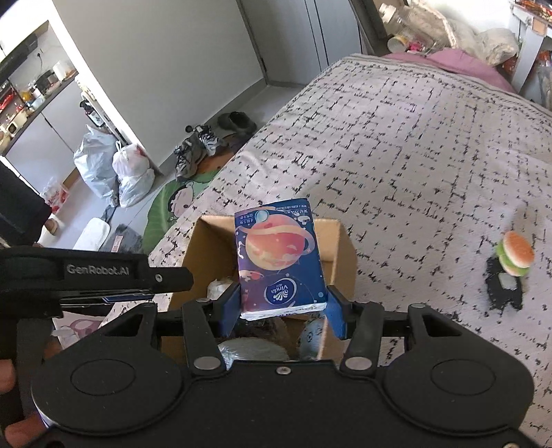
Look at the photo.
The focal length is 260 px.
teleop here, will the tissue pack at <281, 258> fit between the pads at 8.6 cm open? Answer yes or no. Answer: yes
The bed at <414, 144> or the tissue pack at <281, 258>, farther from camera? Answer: the bed
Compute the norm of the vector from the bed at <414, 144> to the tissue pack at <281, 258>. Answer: 34.0 cm
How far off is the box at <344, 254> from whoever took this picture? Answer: 21.5 cm
